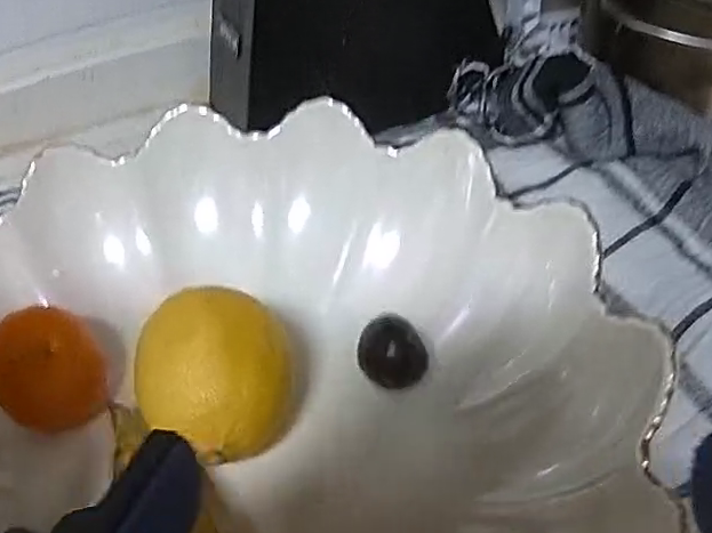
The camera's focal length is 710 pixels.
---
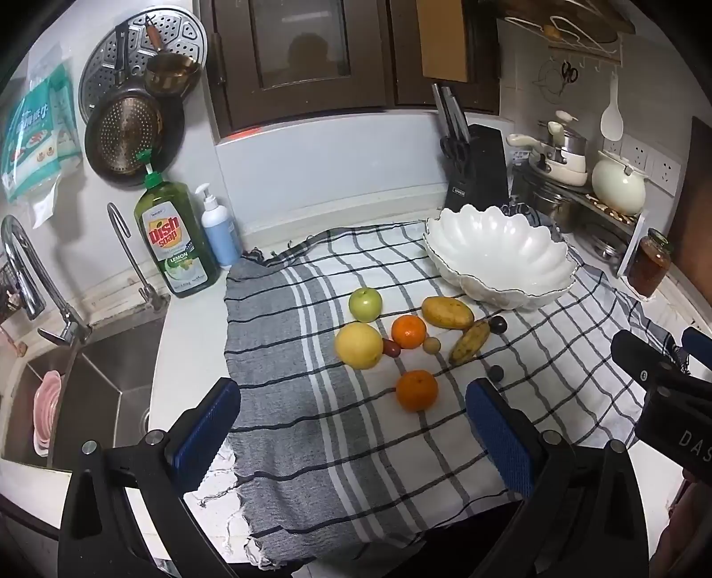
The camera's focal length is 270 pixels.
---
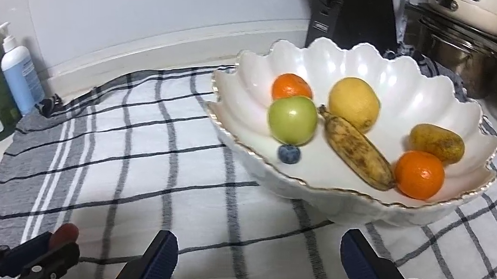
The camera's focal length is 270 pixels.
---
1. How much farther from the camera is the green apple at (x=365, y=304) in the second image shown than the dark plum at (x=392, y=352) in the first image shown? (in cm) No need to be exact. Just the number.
11
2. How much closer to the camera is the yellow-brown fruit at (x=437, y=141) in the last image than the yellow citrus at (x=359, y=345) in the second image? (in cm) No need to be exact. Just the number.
12
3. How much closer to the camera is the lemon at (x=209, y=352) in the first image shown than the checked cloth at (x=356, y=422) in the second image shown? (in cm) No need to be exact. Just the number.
8
